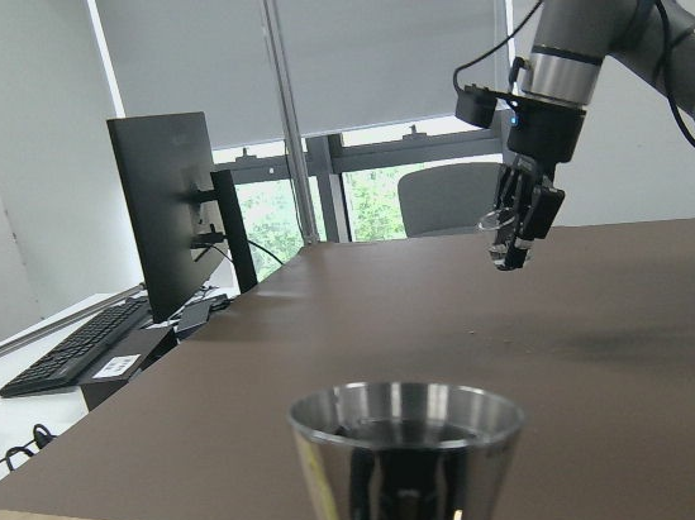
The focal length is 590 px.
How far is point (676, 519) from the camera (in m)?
0.433
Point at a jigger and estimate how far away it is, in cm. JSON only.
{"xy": [404, 461], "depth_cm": 13.0}
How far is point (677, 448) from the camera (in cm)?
51.0
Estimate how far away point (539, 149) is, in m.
0.658
